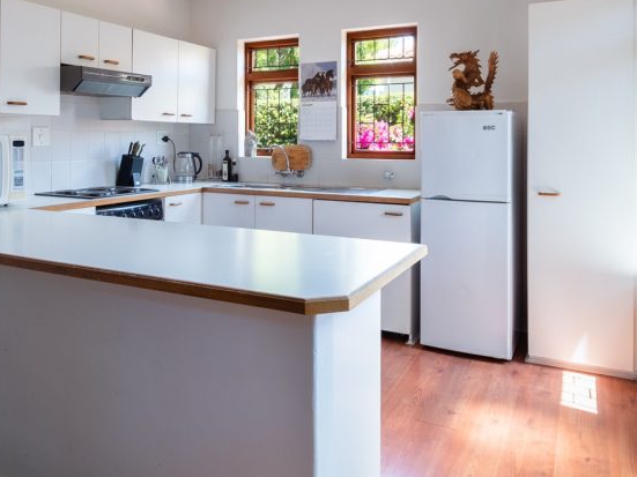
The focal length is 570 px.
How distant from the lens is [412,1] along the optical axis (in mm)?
3752

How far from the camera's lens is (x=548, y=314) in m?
3.02

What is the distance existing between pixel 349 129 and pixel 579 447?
2653mm

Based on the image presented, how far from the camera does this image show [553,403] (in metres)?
2.63

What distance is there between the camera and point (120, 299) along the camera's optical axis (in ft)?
5.56

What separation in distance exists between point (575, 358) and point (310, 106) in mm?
2486

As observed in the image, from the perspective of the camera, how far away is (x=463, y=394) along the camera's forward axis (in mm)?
2763

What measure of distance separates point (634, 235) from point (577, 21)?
1.11 meters

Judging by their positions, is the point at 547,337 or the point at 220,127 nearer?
the point at 547,337

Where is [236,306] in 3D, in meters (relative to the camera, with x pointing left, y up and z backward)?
(0.20, -0.17, -1.48)

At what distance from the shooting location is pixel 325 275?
1412mm

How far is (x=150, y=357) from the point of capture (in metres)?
1.65

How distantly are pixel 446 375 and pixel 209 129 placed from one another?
2.84 metres

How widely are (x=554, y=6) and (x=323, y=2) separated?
71.7 inches

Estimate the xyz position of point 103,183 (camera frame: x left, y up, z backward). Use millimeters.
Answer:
(1498, 402, -4142)

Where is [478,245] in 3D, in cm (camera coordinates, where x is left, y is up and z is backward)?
(-90, -3, -315)

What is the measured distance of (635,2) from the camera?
2615 millimetres

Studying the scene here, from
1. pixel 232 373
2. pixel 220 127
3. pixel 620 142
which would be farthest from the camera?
pixel 220 127

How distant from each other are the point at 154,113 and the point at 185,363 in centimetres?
288

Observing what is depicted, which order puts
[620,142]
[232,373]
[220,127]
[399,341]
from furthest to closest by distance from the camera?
[220,127] → [399,341] → [620,142] → [232,373]

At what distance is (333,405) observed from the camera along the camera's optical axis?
1475mm

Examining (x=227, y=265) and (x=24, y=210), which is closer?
(x=227, y=265)

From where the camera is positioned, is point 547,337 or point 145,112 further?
point 145,112
